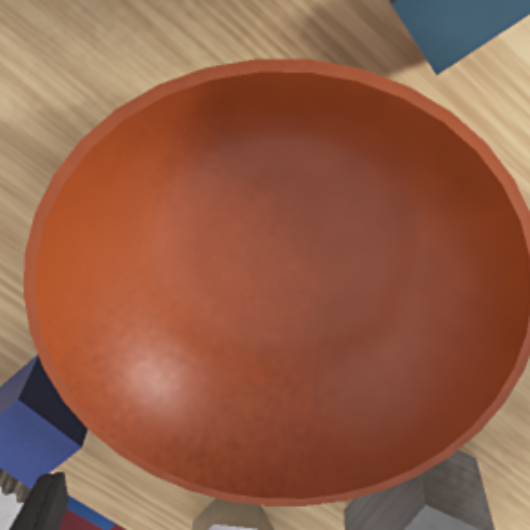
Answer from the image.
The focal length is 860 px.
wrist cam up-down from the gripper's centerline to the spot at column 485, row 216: 10 millimeters up
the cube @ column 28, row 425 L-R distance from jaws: 90 millimeters to the left
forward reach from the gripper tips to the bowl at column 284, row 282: 112 millimeters
